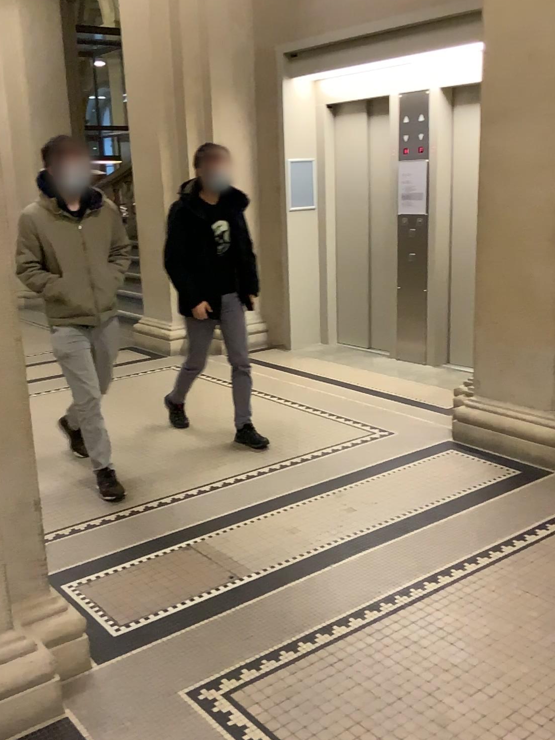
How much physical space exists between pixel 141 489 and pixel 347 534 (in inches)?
47.7

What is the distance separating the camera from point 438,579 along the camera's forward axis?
318 cm

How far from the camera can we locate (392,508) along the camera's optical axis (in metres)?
3.88

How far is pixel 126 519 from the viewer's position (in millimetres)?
3841

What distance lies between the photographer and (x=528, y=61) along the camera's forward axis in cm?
413

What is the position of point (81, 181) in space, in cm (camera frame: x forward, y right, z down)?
(404, -100, -96)

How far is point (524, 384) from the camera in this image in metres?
4.53

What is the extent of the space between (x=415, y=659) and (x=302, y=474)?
5.73 feet

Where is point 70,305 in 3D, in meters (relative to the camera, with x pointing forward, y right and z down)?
(4.08, -1.07, -0.33)

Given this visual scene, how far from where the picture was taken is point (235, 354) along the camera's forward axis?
481 centimetres

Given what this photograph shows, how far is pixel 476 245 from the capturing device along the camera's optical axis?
4.60 meters

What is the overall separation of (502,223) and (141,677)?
10.1ft

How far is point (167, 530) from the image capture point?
3706mm

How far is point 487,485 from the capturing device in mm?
4092

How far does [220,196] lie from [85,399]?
146 centimetres

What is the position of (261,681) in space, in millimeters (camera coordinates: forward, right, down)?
(2590, -51, 1005)

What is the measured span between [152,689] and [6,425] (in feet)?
3.16
